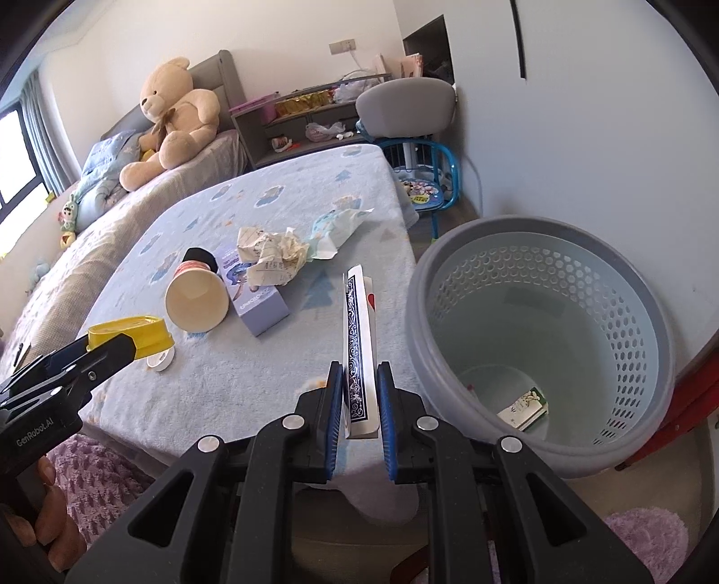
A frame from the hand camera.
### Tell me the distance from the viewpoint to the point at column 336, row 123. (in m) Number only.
1.204

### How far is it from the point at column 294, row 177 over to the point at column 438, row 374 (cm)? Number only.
52.0

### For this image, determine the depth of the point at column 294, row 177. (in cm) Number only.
53.3

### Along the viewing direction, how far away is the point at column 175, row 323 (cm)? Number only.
24.3

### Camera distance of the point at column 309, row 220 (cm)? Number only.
38.3

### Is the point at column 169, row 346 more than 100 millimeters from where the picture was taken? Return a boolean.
True

